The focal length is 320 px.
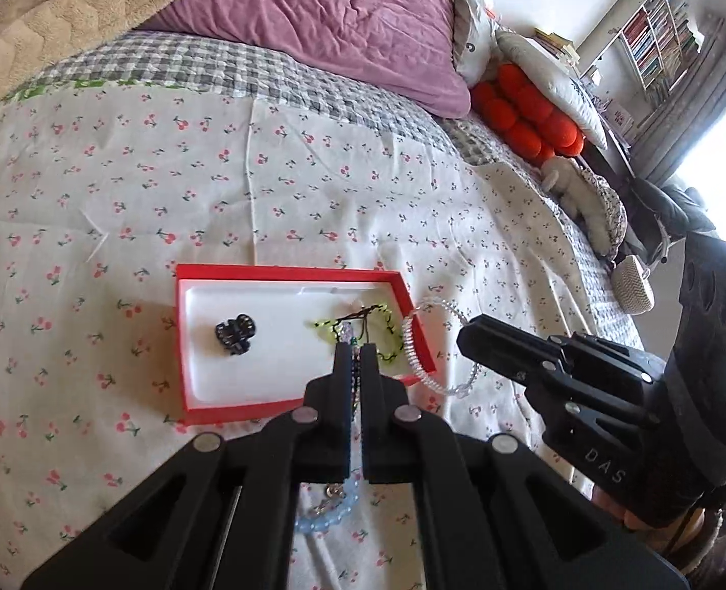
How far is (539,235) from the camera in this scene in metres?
0.53

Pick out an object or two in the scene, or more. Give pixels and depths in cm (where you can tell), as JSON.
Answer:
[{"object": "light blue bead bracelet", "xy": [329, 515]}, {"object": "clear beaded bracelet", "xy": [413, 358]}, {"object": "red jewelry box", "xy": [186, 341], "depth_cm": 16.6}, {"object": "green beaded bracelet", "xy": [385, 333]}]

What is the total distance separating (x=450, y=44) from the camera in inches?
23.84

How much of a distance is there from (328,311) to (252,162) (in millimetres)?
203

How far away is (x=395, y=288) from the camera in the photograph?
0.27 m

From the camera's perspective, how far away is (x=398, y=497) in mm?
217

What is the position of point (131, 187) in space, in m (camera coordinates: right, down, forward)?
(-0.204, -0.091, 0.209)

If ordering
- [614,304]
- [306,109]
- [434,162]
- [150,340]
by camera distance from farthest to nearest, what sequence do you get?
[614,304] > [434,162] > [306,109] > [150,340]

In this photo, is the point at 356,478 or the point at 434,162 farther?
the point at 434,162

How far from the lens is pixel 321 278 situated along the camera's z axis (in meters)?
0.23

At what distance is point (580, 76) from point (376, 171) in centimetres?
145.2

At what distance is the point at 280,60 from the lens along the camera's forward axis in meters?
0.40

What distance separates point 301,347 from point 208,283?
0.251ft

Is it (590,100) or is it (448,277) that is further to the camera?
(590,100)

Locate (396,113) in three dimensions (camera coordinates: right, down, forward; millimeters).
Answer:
(63, -326, 497)

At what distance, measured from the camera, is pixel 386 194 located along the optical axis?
0.39 meters

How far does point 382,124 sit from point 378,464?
0.49m

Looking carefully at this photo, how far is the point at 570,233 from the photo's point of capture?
1.992 ft
